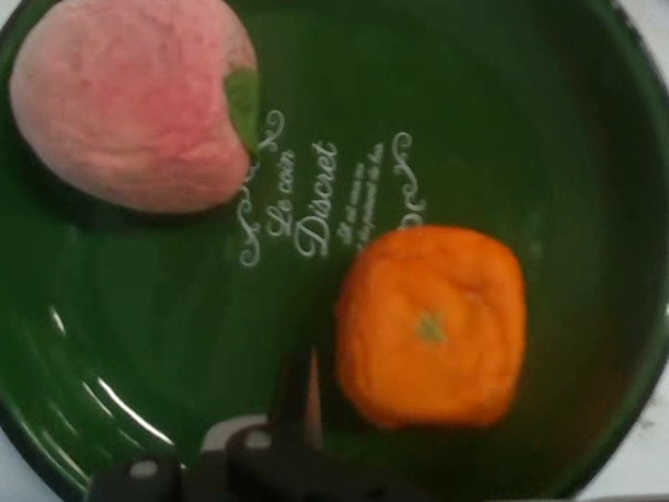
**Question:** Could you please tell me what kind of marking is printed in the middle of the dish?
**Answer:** White French lettering with decorative scrolls

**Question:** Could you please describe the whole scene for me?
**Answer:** A round, shiny green dish with a dark rim fills most of the view, resting on a pale surface. A pink fruit-like object with a green leaf lies at the upper left, and an orange one lies at the lower right. A dark gripper reaches in from the bottom edge.

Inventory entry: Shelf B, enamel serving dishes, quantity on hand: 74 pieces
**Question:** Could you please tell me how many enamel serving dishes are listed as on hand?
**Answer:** The entry lists 74 pieces on hand.

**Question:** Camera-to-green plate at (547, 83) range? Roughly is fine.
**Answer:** Approximately 0.29 meters.

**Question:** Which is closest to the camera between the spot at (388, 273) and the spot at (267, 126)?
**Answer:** The spot at (388, 273).

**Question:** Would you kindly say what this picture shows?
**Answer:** It shows a pink peach-like item and an orange mandarin-like item on a glossy green dish, with part of a dark gripper at the bottom edge.

